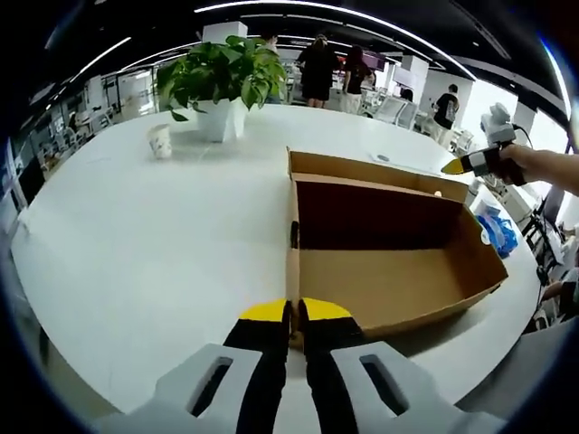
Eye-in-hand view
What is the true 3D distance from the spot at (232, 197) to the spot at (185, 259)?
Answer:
Close to 138 millimetres.
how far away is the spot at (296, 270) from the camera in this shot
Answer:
About 121 millimetres from the camera.
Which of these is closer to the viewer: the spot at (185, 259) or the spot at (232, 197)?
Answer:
The spot at (185, 259).
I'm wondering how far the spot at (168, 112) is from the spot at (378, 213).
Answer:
Best guess: 1212 millimetres.
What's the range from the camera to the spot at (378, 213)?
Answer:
It's about 228 millimetres away.
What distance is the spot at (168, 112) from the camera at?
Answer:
Maybe 826 millimetres.
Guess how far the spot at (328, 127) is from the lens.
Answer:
Approximately 672 millimetres.
